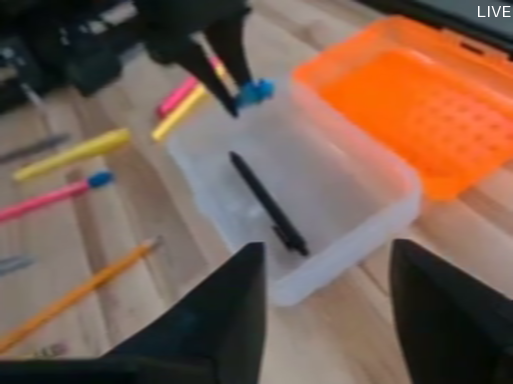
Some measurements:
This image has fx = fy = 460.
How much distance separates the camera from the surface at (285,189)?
The camera is 15.0 in from the surface at (285,189).
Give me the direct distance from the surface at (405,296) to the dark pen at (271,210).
Somewhere around 10.7 in.
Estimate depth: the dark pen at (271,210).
Looks like 14.2 in.
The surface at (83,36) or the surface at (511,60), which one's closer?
I'd say the surface at (511,60).
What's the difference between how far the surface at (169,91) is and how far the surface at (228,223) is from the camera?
7.1 in more distance.
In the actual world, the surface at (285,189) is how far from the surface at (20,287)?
About 9.5 in, straight-line.
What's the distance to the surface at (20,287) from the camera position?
It's roughly 16.0 in from the lens.
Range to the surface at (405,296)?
3.5 in.
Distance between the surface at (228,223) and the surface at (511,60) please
It comes to 11.3 in.
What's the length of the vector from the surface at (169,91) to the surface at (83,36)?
It comes to 8.3 in.
